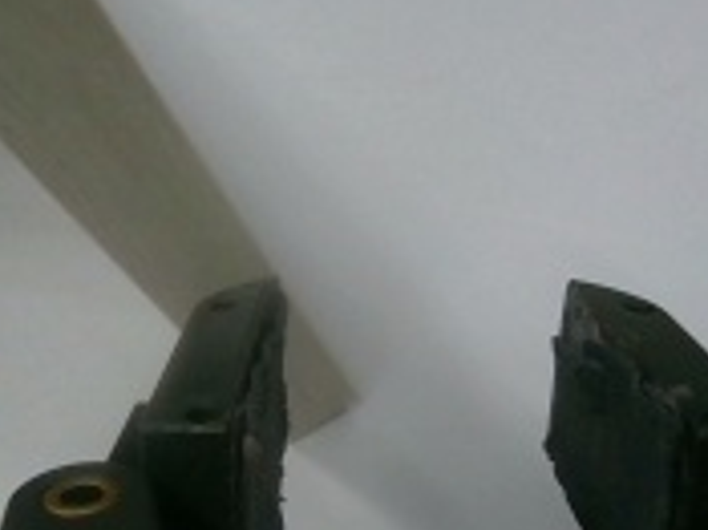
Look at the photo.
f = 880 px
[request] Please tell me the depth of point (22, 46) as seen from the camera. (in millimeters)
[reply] Roughly 118 mm from the viewpoint.
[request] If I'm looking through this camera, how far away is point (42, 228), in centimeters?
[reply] It's roughly 23.1 cm from the lens.
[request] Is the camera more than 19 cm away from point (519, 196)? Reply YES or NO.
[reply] YES
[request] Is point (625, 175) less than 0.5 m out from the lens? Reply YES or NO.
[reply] YES
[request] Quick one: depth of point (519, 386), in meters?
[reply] It's roughly 0.198 m from the lens.
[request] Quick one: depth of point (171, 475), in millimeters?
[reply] Point (171, 475) sits about 70 mm away.
